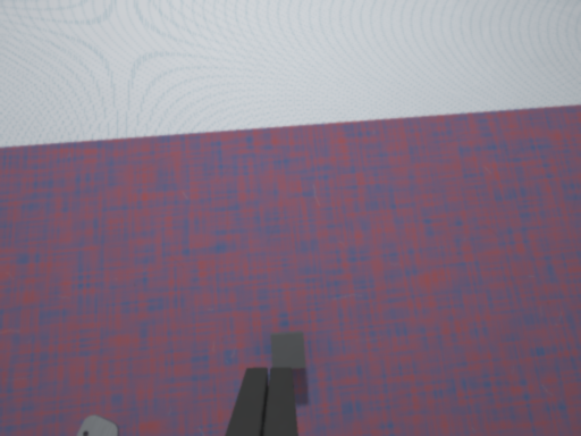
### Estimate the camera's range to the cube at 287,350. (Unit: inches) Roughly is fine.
Approx. 11 in.

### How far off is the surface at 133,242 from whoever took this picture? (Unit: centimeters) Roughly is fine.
Approx. 32 cm.

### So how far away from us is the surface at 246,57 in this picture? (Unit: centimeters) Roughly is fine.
Approx. 117 cm.

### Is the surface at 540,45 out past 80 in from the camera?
Nope.

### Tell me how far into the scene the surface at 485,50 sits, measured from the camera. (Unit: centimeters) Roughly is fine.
Approx. 121 cm.

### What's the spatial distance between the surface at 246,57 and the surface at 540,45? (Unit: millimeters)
Approx. 953 mm.

